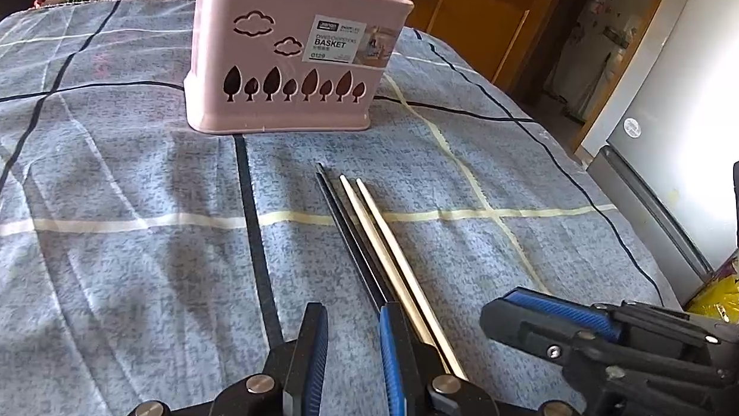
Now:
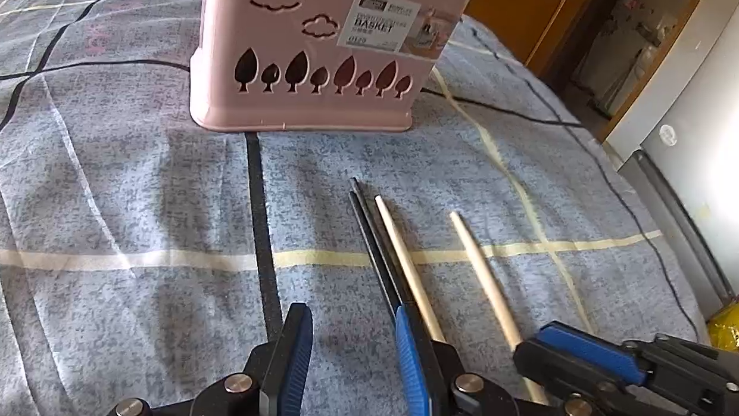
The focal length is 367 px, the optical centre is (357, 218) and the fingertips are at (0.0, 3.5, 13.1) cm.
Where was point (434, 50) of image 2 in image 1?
[381, 60]
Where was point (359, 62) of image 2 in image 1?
[321, 74]
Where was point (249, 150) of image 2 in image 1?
[237, 146]
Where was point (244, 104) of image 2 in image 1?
[231, 112]
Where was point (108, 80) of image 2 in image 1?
[117, 97]
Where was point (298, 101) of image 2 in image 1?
[274, 107]
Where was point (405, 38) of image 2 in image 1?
[356, 52]
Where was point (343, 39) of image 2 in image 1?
[307, 56]
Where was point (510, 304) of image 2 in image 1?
[457, 253]
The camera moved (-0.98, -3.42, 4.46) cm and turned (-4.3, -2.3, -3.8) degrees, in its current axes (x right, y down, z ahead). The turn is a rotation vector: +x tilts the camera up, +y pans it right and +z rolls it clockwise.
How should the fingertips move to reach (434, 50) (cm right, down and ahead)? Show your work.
In image 1: (381, 60)
Lens distortion: too large to triangulate
Depth ≈ 20.1 cm
Right of the camera ≈ 4.6 cm
Down from the camera ≈ -10.1 cm
Offset = (right, down, depth) - fingertips = (4.6, -10.1, 20.1) - (0.0, 3.5, 13.1) = (4.6, -13.6, 7.0) cm
Between the fingers? no
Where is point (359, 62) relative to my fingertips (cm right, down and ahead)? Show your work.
In image 1: (321, 74)
Lens distortion: too large to triangulate
Depth ≈ 19.3 cm
Right of the camera ≈ 0.1 cm
Down from the camera ≈ -8.8 cm
Offset = (right, down, depth) - fingertips = (0.1, -8.8, 19.3) - (0.0, 3.5, 13.1) = (0.1, -12.3, 6.2) cm
Between the fingers? no
